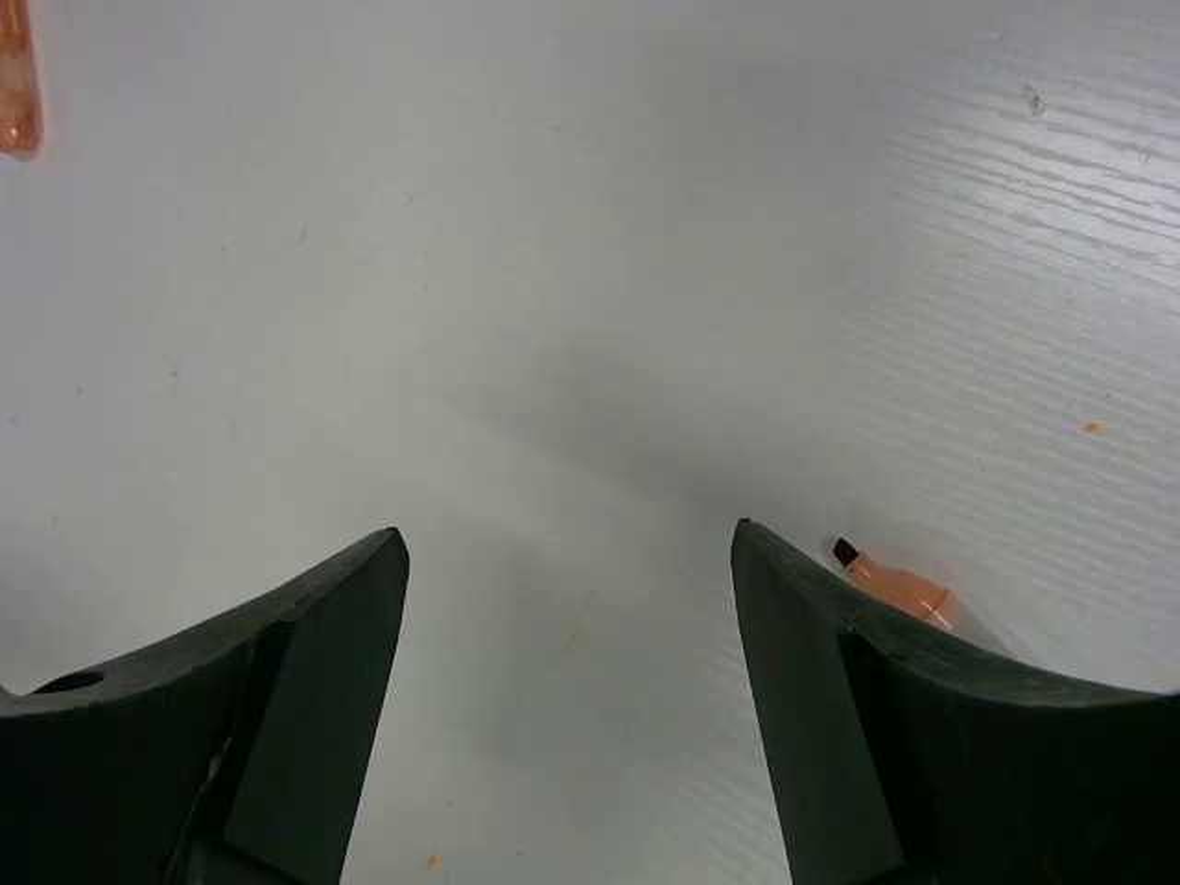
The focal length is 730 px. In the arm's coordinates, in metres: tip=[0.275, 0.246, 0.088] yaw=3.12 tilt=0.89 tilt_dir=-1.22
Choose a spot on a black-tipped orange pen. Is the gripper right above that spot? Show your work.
Black-tipped orange pen: pixel (895, 587)
Where the gripper would land: (667, 500)
Gap right in the image ≈ 0.060 m
Gap up in the image ≈ -0.019 m
Image right, in the arm's axes = (cos(yaw), sin(yaw)) = (cos(3.12), sin(3.12)) = (-1.000, 0.022)
Image up, in the arm's axes = (-sin(yaw), cos(yaw)) = (-0.022, -1.000)
Move = gap right × image right + gap up × image up = 0.060 × (-1.000, 0.022) + (-0.019) × (-0.022, -1.000) = (-0.060, 0.020) m
New position = tip + move = (0.275, 0.246) + (-0.060, 0.020) = (0.215, 0.266) m
Length of the move = √((-0.060)² + 0.020²) = 0.063 m
Lined up (within 0.02 m)? 0.063 ≥ 0.02, so no
